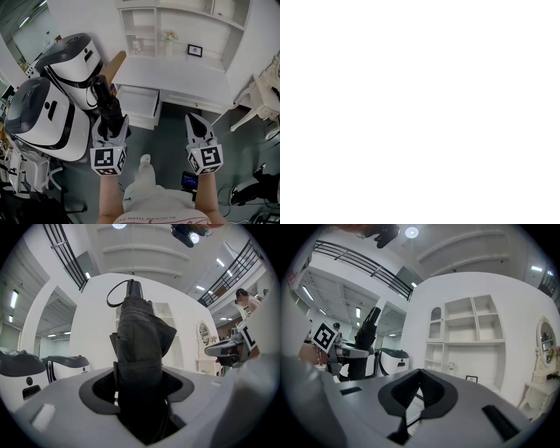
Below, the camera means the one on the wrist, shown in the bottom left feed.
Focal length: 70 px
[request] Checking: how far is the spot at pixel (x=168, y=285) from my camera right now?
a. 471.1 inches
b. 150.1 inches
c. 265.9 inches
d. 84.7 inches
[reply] b.
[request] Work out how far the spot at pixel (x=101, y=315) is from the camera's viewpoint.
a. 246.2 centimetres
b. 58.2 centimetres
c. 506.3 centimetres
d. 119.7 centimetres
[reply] d.
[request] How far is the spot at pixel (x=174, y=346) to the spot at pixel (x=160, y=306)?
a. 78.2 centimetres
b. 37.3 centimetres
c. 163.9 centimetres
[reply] a.
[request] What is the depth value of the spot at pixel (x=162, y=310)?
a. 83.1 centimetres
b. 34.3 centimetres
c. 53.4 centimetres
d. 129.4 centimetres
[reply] d.
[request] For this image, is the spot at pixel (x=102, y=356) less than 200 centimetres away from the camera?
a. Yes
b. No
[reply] a.
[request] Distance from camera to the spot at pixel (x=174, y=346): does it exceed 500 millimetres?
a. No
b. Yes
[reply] b.
